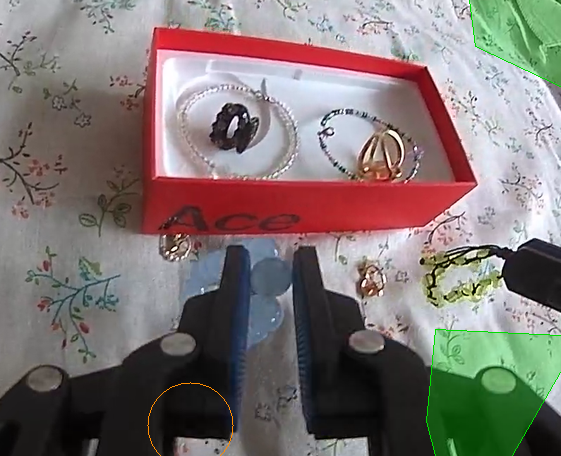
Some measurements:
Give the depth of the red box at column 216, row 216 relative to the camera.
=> 0.206 m
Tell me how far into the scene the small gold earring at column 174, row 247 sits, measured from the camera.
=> 0.221 m
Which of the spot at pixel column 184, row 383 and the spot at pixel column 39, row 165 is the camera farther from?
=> the spot at pixel column 39, row 165
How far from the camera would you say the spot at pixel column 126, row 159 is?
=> 0.229 m
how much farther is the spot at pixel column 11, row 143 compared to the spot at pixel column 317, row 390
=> 0.122 m
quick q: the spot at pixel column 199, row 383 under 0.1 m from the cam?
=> yes
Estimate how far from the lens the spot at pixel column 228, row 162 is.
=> 0.209 m
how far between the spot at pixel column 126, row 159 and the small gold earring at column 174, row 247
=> 0.057 m
